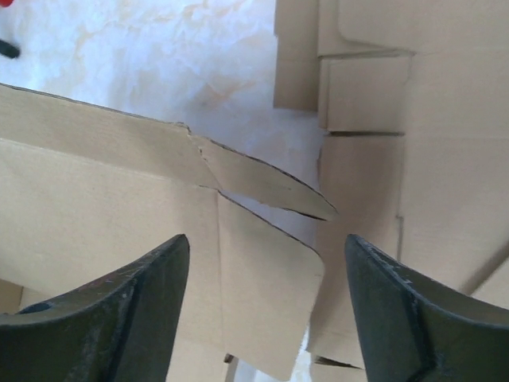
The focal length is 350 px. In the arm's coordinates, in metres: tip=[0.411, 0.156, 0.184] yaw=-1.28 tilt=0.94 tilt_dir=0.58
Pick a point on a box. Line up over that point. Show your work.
Box: at (78, 181)
Where the gripper would land: (283, 235)
Error right in the image ≈ -0.110 m
Error up in the image ≈ 0.027 m
Image right, in the arm's axes = (cos(yaw), sin(yaw)) = (cos(-1.28), sin(-1.28)) = (0.287, -0.958)
Image up, in the arm's axes = (-sin(yaw), cos(yaw)) = (0.958, 0.287)
Move = error right × image right + error up × image up = -0.110 × (0.287, -0.958) + 0.027 × (0.958, 0.287) = (-0.006, 0.113) m
New position = tip + move = (0.411, 0.156) + (-0.006, 0.113) = (0.405, 0.269) m
Length of the move = √((-0.006)² + 0.113²) = 0.113 m
Lined up before the move (within 0.02 m)? 0.113 ≥ 0.02, so no
